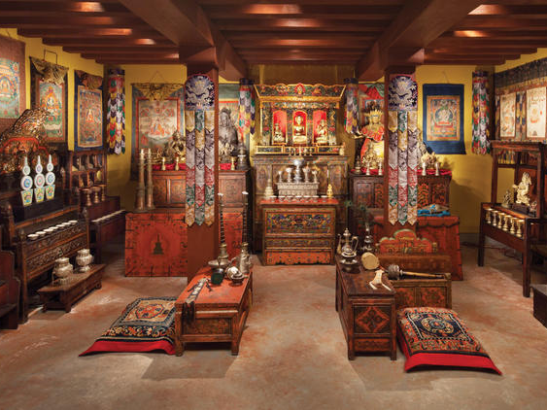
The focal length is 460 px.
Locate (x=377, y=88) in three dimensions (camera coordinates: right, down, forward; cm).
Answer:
(228, -255, 1000)

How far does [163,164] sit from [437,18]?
603 cm

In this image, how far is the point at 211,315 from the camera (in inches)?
189

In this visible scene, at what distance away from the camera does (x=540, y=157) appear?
259 inches

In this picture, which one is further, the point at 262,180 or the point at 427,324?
the point at 262,180

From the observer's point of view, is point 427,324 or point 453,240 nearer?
point 427,324

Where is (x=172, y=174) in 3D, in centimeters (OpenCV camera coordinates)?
(-200, -61, 924)

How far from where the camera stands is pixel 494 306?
6082mm

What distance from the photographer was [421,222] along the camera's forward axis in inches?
291

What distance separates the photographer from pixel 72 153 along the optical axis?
8.12 meters

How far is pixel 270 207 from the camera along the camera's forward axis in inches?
331

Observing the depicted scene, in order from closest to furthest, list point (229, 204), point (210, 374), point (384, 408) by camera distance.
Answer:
point (384, 408)
point (210, 374)
point (229, 204)

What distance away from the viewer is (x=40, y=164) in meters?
6.95

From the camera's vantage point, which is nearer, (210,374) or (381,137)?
(210,374)

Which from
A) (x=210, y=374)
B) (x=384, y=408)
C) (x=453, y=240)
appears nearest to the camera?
(x=384, y=408)

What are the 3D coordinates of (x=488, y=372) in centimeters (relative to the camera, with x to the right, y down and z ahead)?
(204, 159, 427)

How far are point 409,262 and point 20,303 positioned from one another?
4882mm

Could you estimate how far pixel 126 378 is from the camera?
4.34m

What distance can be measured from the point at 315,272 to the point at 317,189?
205 cm

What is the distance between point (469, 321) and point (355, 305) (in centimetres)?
193

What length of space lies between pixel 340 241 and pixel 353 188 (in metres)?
2.89

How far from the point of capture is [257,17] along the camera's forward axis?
5954 mm

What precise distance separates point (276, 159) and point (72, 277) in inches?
174
